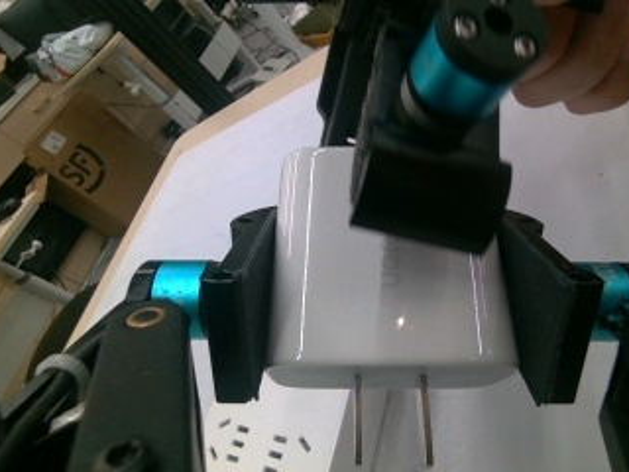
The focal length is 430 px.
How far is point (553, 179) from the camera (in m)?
0.219
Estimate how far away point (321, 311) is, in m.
0.077
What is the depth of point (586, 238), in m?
0.192
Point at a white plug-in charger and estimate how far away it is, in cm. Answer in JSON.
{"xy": [392, 307], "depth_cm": 7.7}
